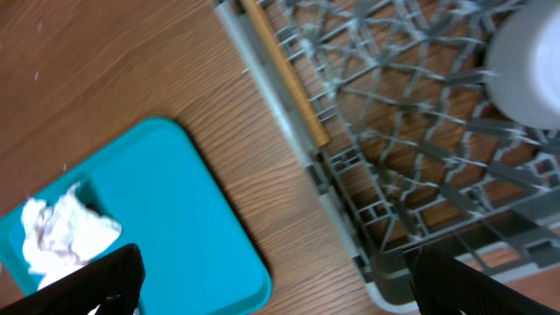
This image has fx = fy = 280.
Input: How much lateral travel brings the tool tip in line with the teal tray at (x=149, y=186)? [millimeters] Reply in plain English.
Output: Maybe 186 mm left.
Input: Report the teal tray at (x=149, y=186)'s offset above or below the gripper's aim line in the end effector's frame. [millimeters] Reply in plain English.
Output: You'd move 137 mm down.
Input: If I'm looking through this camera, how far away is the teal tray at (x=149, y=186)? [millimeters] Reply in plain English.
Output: Estimated at 406 mm.
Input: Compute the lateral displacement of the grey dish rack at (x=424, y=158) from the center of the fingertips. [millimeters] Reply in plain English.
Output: 166 mm right, roughly.
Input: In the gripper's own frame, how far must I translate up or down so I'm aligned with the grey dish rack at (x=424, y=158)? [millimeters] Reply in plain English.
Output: You'd move 65 mm down.
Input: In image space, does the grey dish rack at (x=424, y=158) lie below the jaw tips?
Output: No.
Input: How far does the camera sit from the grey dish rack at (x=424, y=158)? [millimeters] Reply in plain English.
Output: It's roughly 322 mm from the lens.
